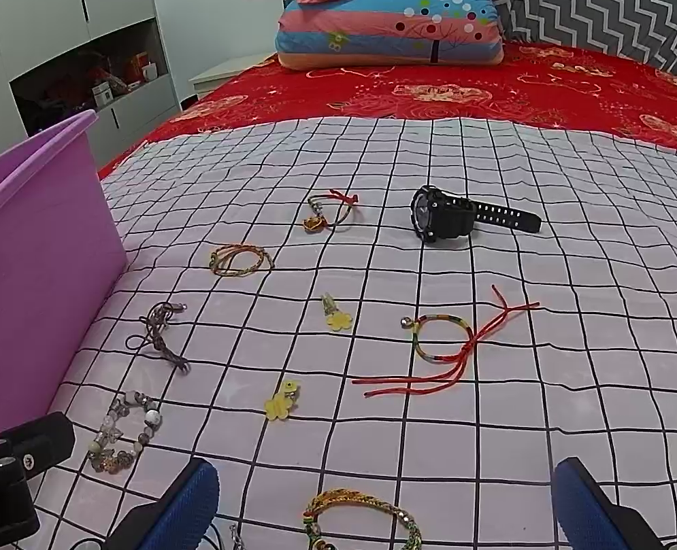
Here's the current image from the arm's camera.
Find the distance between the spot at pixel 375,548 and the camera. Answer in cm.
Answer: Roughly 19.5 centimeters
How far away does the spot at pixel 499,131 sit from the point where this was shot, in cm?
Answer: Roughly 63.0 centimeters
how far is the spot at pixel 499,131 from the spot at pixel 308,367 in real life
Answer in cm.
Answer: Roughly 53.1 centimeters
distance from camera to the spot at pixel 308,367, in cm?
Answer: Roughly 30.6 centimeters
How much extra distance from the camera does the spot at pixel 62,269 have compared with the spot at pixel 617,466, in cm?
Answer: Roughly 13.8 centimeters
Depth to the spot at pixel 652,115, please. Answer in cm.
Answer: Roughly 78.4 centimeters
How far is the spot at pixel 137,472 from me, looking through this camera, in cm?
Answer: Roughly 25.1 centimeters
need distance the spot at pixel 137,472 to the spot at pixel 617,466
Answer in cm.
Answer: Roughly 33.1 centimeters
